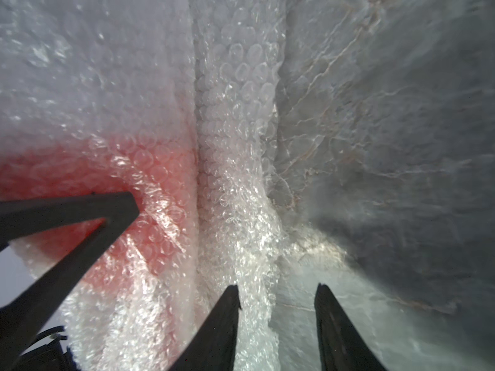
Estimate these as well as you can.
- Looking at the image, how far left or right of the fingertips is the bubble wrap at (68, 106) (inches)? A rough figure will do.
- Estimate: 3 inches left.
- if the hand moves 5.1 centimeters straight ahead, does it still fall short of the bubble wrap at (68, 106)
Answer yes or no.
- No
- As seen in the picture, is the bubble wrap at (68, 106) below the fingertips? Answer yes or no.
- No.
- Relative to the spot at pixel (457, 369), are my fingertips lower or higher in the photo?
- The fingertips are higher in the photo.
